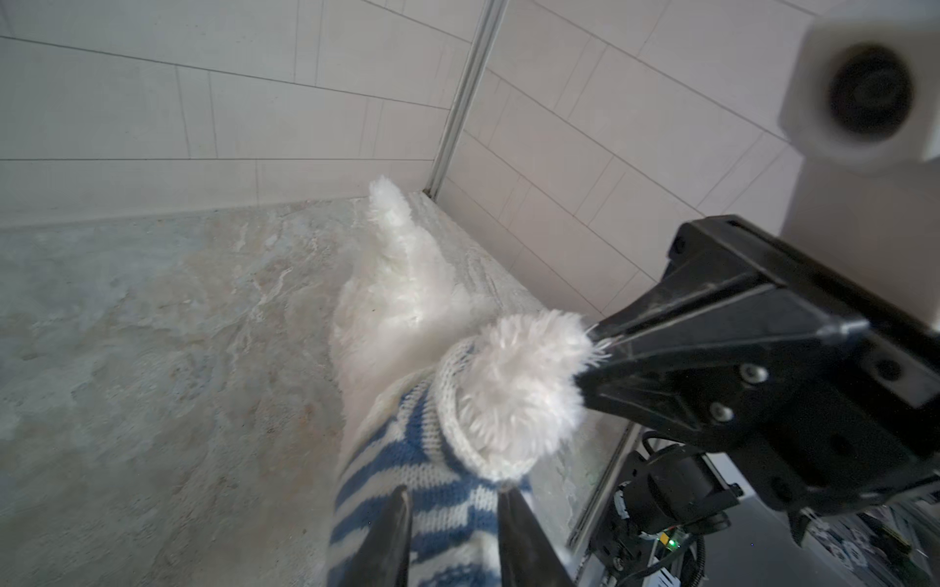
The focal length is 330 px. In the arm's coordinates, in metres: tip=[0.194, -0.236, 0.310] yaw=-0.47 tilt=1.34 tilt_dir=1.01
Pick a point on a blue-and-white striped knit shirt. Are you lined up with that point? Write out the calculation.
Blue-and-white striped knit shirt: at (406, 453)
Where the gripper would land if it went straight down: (439, 515)
Gap right in the image: about -0.010 m
Gap up in the image: about 0.021 m
Image right, in the arm's axes = (cos(yaw), sin(yaw)) = (cos(-0.47), sin(-0.47)) = (0.892, -0.453)
Image up, in the arm's axes = (-sin(yaw), cos(yaw)) = (0.453, 0.892)
Move = gap right * image right + gap up * image up = -0.010 * (0.892, -0.453) + 0.021 * (0.453, 0.892) = (0.001, 0.023) m
Goal = tip + move = (0.194, -0.236) + (0.001, 0.023) = (0.195, -0.213) m
Distance to move = sqrt(0.001^2 + 0.023^2) = 0.023 m
Lined up (within 0.02 m)? 0.023 >= 0.02, so no
